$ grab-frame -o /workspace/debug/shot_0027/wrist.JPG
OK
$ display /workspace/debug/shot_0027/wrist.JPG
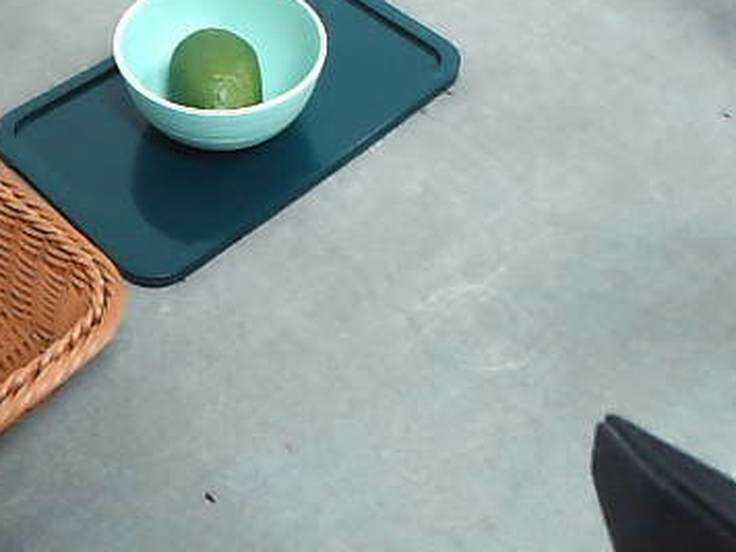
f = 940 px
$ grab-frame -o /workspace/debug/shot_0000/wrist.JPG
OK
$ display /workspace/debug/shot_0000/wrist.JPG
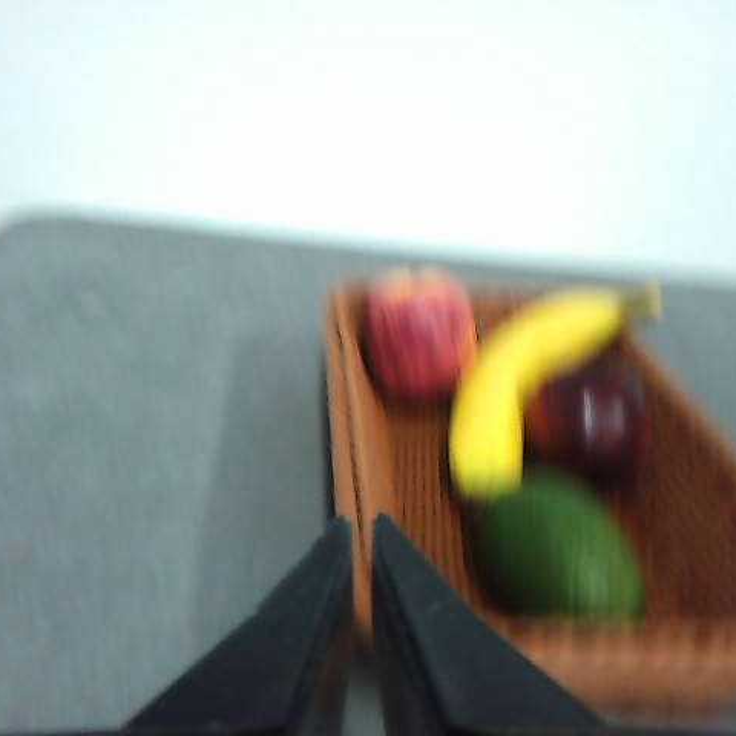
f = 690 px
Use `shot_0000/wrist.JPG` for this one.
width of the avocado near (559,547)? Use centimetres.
6.2 cm
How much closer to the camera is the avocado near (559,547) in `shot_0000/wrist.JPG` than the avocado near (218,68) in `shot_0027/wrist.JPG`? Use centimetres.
22.3 cm
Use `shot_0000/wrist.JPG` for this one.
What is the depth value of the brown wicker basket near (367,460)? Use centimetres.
31.2 cm
